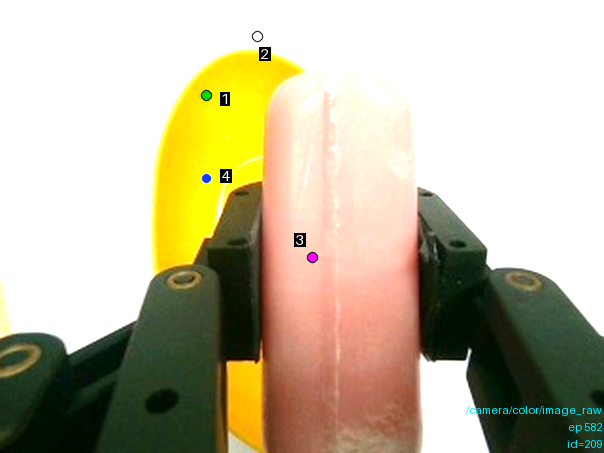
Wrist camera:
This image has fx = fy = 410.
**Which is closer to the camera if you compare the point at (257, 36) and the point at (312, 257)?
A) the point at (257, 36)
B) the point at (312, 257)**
B) the point at (312, 257)

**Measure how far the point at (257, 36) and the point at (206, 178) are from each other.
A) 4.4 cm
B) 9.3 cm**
B) 9.3 cm

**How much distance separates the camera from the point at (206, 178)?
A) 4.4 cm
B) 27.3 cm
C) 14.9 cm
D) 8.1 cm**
C) 14.9 cm

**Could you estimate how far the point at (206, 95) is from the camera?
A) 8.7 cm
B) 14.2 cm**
B) 14.2 cm

